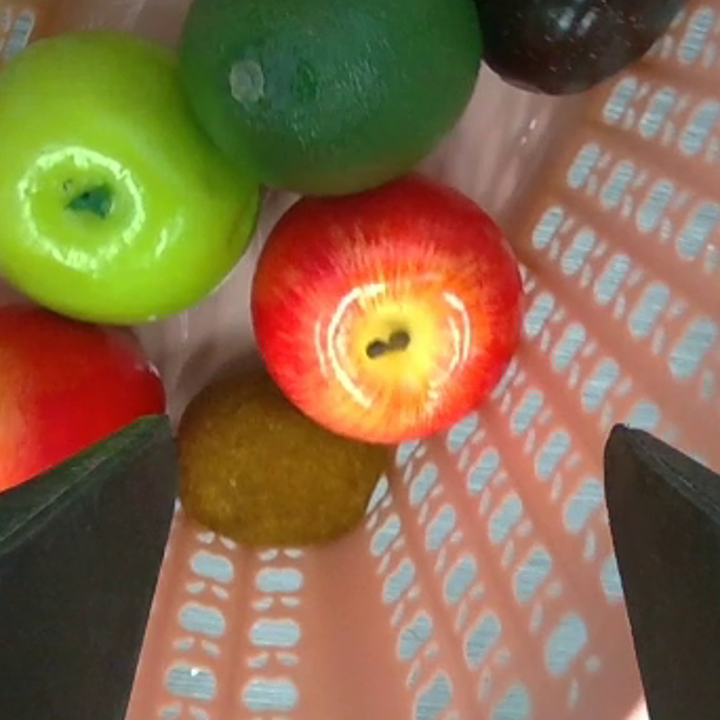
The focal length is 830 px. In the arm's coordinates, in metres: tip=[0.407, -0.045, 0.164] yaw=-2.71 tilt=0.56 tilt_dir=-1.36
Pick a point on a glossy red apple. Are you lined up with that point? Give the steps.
Glossy red apple: at (386, 310)
Spot straight below the gripper: (355, 318)
Gap right in the image ≈ 0.008 m
Gap up in the image ≈ 0.002 m
Image right, in the arm's axes = (cos(yaw), sin(yaw)) = (cos(-2.71), sin(-2.71)) = (-0.908, -0.418)
Image up, in the arm's axes = (-sin(yaw), cos(yaw)) = (0.418, -0.908)
Move = gap right * image right + gap up * image up = 0.008 * (-0.908, -0.418) + 0.002 * (0.418, -0.908) = (-0.006, -0.005) m
New position = tip + move = (0.407, -0.045) + (-0.006, -0.005) = (0.401, -0.050) m
Distance to move = sqrt((-0.006)^2 + (-0.005)^2) = 0.008 m
Lined up (within 0.02 m)? 0.008 < 0.02, so yes
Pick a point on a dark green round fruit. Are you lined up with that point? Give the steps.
Dark green round fruit: at (331, 47)
Spot straight below the gripper: (355, 318)
Gap right in the image ≈ -0.007 m
Gap up in the image ≈ 0.067 m
Image right, in the arm's axes = (cos(yaw), sin(yaw)) = (cos(-2.71), sin(-2.71)) = (-0.908, -0.418)
Image up, in the arm's axes = (-sin(yaw), cos(yaw)) = (0.418, -0.908)
Move = gap right * image right + gap up * image up = -0.007 * (-0.908, -0.418) + 0.067 * (0.418, -0.908) = (0.034, -0.058) m
New position = tip + move = (0.407, -0.045) + (0.034, -0.058) = (0.441, -0.103) m
Distance to move = sqrt(0.034^2 + (-0.058)^2) = 0.067 m
Lined up (within 0.02 m)? 0.067 >= 0.02, so no
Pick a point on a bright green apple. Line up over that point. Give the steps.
Bright green apple: at (100, 175)
Spot straight below the gripper: (355, 318)
Gap right in the image ≈ -0.061 m
Gap up in the image ≈ 0.038 m
Image right, in the arm's axes = (cos(yaw), sin(yaw)) = (cos(-2.71), sin(-2.71)) = (-0.908, -0.418)
Image up, in the arm's axes = (-sin(yaw), cos(yaw)) = (0.418, -0.908)
Move = gap right * image right + gap up * image up = -0.061 * (-0.908, -0.418) + 0.038 * (0.418, -0.908) = (0.071, -0.009) m
New position = tip + move = (0.407, -0.045) + (0.071, -0.009) = (0.478, -0.054) m
Distance to move = sqrt(0.071^2 + (-0.009)^2) = 0.072 m
Lined up to begin with (within 0.02 m)? 0.072 >= 0.02, so no
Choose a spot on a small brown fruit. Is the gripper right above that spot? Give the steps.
Small brown fruit: at (281, 462)
Spot straight below the gripper: (355, 318)
Gap right in the image ≈ -0.021 m
Gap up in the image ≈ -0.056 m
Image right, in the arm's axes = (cos(yaw), sin(yaw)) = (cos(-2.71), sin(-2.71)) = (-0.908, -0.418)
Image up, in the arm's axes = (-sin(yaw), cos(yaw)) = (0.418, -0.908)
Move = gap right * image right + gap up * image up = -0.021 * (-0.908, -0.418) + (-0.056) * (0.418, -0.908) = (-0.004, 0.060) m
New position = tip + move = (0.407, -0.045) + (-0.004, 0.060) = (0.403, 0.015) m
Distance to move = sqrt((-0.004)^2 + 0.060^2) = 0.060 m
Lined up (within 0.02 m)? 0.060 >= 0.02, so no
